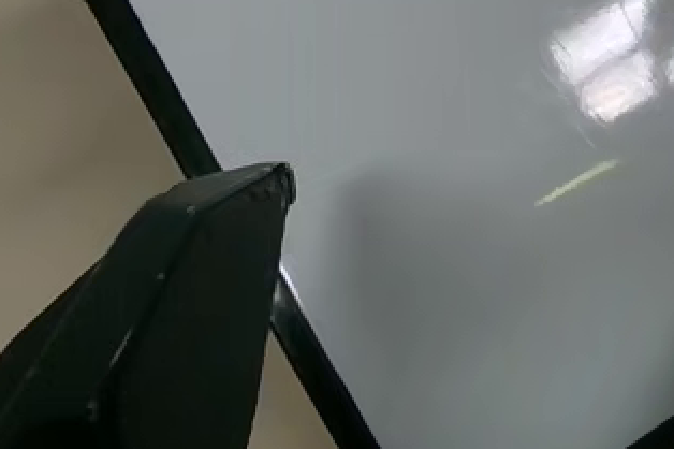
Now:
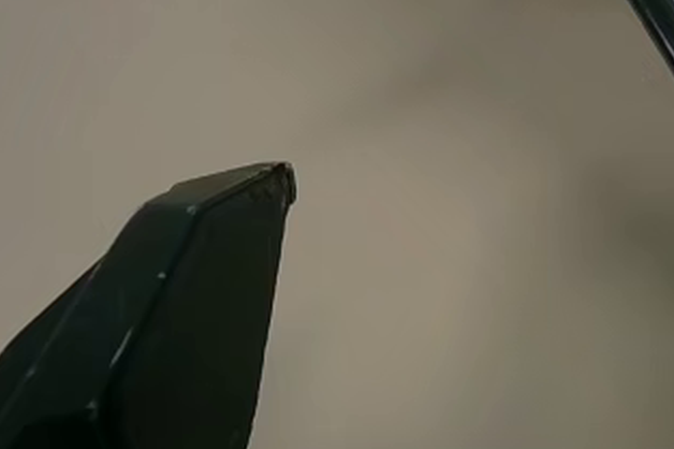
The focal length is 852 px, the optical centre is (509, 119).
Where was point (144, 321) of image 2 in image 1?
on the gripper
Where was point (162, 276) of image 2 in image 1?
on the gripper
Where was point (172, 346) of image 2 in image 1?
on the gripper
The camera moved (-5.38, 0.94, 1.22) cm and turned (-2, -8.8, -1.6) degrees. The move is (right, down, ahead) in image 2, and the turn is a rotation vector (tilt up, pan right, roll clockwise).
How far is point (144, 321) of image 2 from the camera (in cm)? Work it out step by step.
Match in image 1: it moves with the camera, so can't triangulate
Depth ≈ 6.5 cm
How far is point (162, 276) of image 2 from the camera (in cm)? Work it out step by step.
Match in image 1: it moves with the camera, so can't triangulate
Depth ≈ 6.9 cm
